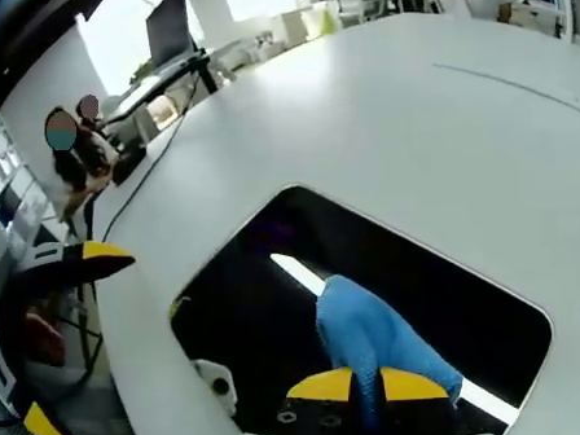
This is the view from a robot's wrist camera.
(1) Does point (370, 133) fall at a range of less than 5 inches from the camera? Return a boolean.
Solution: false
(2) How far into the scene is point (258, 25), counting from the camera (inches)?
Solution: 152.2 inches
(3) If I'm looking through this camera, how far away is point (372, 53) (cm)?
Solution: 44.5 centimetres
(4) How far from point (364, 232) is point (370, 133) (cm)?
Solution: 12.8 centimetres
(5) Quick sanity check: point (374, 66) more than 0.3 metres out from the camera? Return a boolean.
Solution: true
